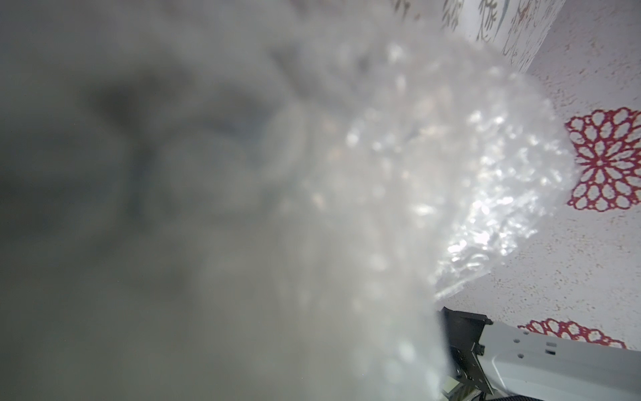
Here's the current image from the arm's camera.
The spot at <532, 388> is it farther from camera than the spot at <543, 243>? Answer: No.
How much more remote from the camera is the spot at <563, 318> than the spot at <464, 360>? Answer: 0.211 m.
Range to the spot at <497, 331>? Answer: 0.288 m.
